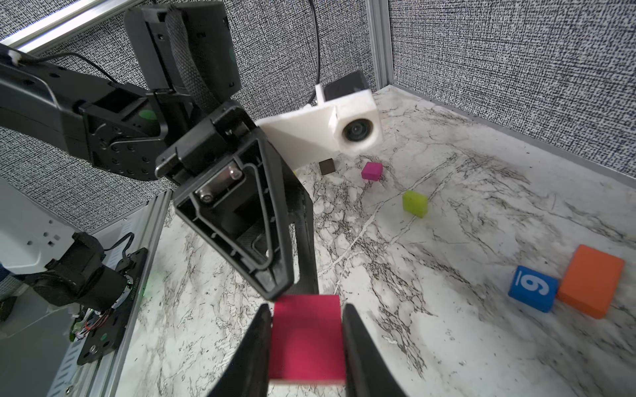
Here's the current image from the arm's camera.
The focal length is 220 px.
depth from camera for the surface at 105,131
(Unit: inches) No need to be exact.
7 inches.
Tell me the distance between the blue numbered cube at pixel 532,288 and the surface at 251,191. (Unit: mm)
Estimated: 285 millimetres.
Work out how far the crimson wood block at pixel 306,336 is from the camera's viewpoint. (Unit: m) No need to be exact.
It's about 0.09 metres away.
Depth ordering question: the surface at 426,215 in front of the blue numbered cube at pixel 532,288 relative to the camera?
No.
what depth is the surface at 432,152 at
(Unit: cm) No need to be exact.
About 41 centimetres from the camera.
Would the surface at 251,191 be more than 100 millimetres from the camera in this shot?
Yes.
